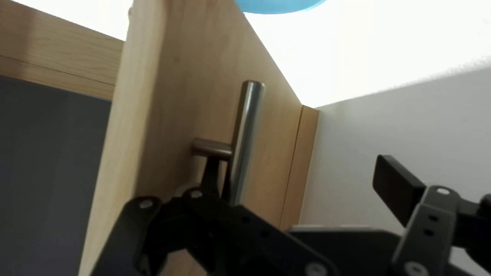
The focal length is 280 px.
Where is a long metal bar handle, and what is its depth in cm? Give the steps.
Pixel: (253, 87)
Edges: (232, 140), (252, 144)
Apparent size = √((252 - 232)² + (144 - 140)²) = 20 px
Actual size ≈ 1.1 cm
Depth = focal length · actual size / apparent size = 280 · 1.1 / 20 = 15.4 cm
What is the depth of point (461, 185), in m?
0.357
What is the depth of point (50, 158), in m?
0.302
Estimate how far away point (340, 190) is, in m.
0.481
